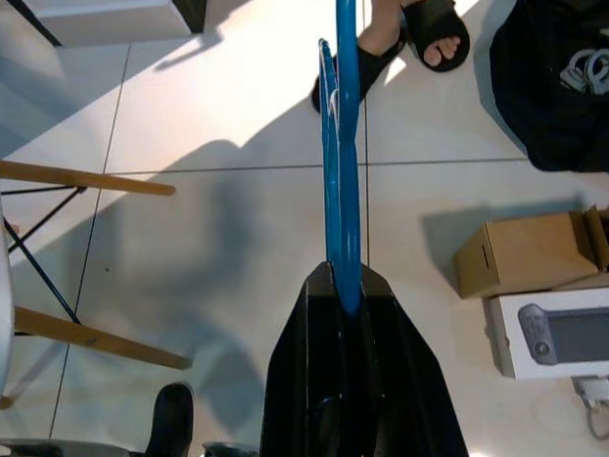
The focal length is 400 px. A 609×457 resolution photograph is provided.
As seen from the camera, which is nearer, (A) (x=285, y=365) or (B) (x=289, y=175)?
(A) (x=285, y=365)

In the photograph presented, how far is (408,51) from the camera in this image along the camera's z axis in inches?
32.52

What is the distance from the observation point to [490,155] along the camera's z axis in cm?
73.0

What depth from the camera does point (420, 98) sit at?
2.581 ft

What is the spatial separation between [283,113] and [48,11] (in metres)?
0.58

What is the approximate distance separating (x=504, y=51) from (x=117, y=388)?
3.048 ft

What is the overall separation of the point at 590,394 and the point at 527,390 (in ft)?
0.28

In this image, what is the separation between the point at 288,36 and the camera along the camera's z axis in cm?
89.2

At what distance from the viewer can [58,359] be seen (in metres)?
0.75

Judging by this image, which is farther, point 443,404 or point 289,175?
point 289,175

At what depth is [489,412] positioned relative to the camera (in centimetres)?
60.4

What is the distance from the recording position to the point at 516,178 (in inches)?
27.97

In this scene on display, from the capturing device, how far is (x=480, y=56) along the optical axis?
796 mm

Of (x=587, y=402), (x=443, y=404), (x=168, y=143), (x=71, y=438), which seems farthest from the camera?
(x=168, y=143)

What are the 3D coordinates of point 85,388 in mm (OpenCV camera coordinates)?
(-397, 291, 723)

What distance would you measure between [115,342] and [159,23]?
2.309 ft

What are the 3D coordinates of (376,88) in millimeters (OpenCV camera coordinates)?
(149, -290, 809)

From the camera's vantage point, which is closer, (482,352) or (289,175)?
(482,352)

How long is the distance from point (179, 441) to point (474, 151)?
2.369 ft

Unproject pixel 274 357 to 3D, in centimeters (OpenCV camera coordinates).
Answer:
(-0.5, 2.3, 7.2)

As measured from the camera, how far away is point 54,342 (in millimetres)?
762

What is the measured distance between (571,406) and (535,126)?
17.66 inches

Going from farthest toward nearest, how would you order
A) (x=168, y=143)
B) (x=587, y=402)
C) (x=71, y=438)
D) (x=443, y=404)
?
(x=168, y=143), (x=71, y=438), (x=587, y=402), (x=443, y=404)
